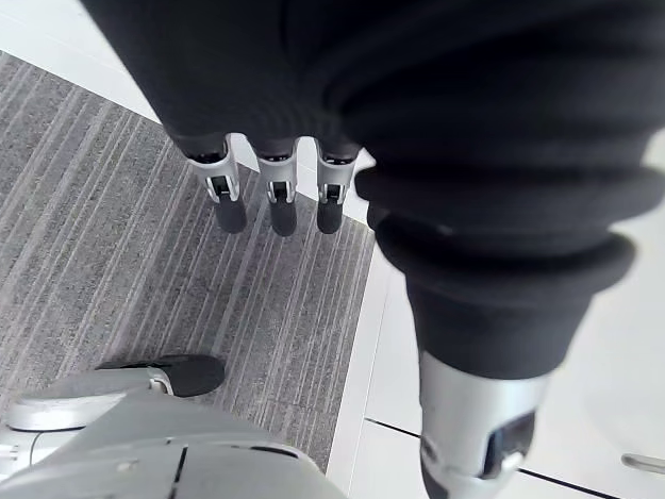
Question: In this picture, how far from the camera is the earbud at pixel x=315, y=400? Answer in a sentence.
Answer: I don't see any earbud in this image.

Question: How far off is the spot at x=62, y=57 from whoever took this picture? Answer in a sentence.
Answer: I'd estimate 50.3 centimeters.

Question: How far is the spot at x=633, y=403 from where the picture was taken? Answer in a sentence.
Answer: The camera is 26.4 centimeters from the spot at x=633, y=403.

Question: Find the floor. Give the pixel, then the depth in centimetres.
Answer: x=98, y=263, 55.0 centimeters

